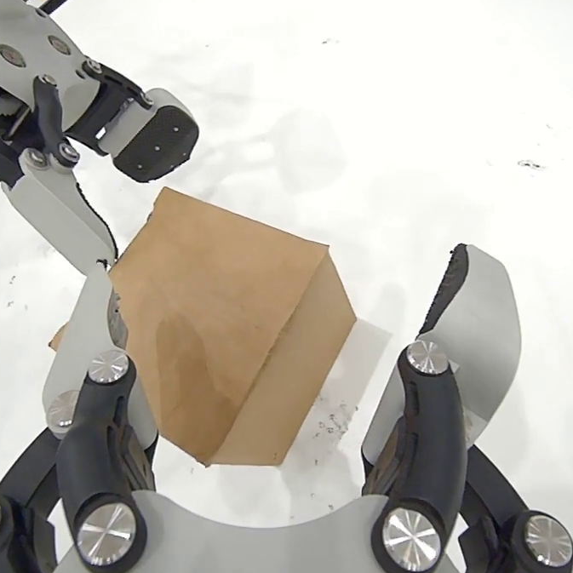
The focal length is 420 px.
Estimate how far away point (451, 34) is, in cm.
27.1
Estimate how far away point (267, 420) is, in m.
0.16
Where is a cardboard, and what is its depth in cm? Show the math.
Location: (272, 295)
Edges: (163, 435), (268, 226)
Apparent span = √((268 - 163)² + (435 - 226)²) = 234 px
Physical span ≈ 8.0 cm
Distance = focal length · physical span / apparent span = 420 · 8.0 / 234 = 14.4 cm
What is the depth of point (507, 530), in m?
0.07
